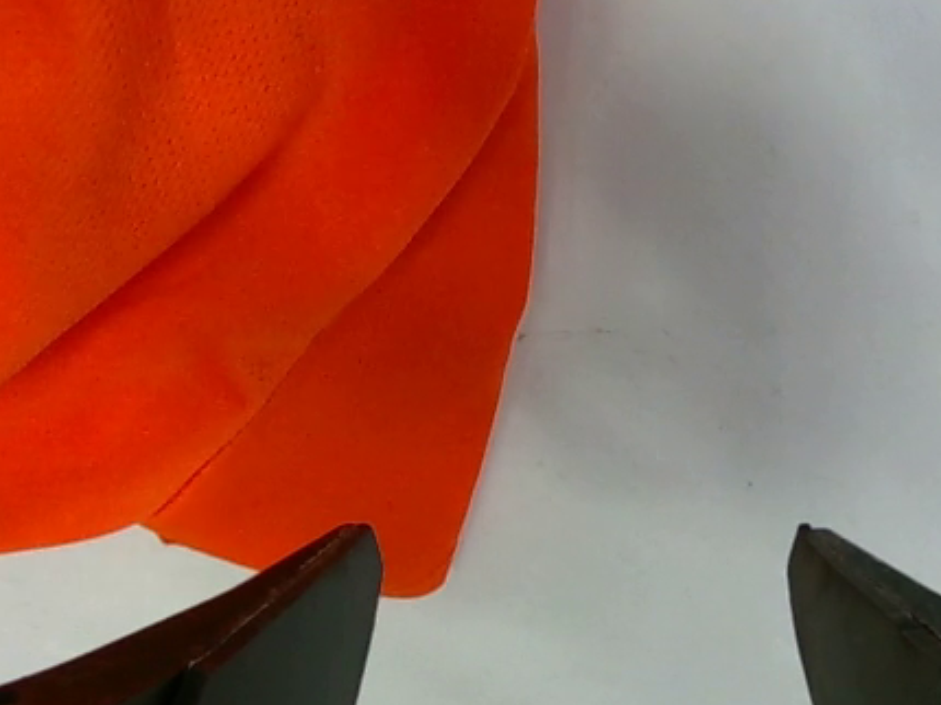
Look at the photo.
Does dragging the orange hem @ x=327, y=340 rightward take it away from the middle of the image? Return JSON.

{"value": "no"}

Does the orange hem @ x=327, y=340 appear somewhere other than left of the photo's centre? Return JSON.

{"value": "no"}

